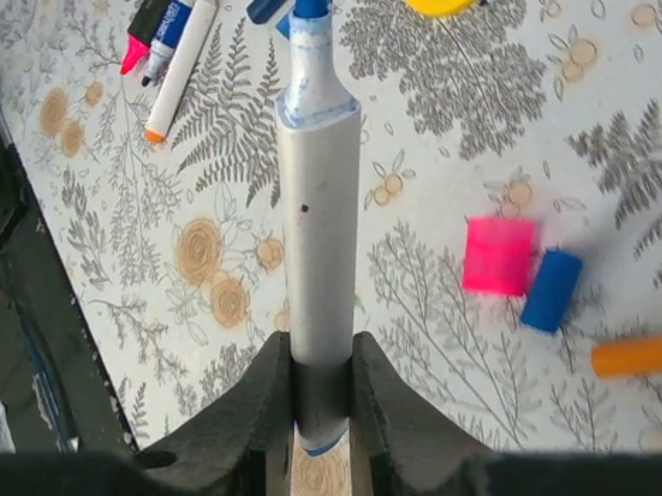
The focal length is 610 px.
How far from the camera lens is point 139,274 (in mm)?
394

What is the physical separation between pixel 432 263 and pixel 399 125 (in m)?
0.07

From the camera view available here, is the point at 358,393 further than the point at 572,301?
No

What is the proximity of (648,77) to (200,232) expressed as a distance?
0.802 feet

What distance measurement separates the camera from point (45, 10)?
1.678 ft

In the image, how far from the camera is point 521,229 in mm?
239

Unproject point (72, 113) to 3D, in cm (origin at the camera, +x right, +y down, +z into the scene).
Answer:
(-19.7, -10.2, 46.6)

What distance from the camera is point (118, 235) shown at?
1.356 ft

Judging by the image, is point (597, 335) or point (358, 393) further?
point (597, 335)

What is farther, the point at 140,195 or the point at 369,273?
the point at 140,195

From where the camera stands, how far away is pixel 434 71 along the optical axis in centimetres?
28.4

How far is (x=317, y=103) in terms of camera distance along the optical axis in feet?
0.30

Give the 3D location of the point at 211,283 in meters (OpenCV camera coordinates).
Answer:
(-0.069, 0.021, 0.354)

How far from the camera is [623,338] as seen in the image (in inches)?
8.79

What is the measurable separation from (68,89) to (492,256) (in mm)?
376

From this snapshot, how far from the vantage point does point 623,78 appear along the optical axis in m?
0.23

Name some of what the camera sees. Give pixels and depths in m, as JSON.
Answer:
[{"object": "pink cap", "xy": [500, 257], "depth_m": 0.240}, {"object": "orange cap", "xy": [640, 355], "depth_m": 0.212}, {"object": "blue cap", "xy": [549, 290], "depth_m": 0.228}, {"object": "white pen", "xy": [314, 194], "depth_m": 0.098}]

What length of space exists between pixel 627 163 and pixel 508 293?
0.214ft
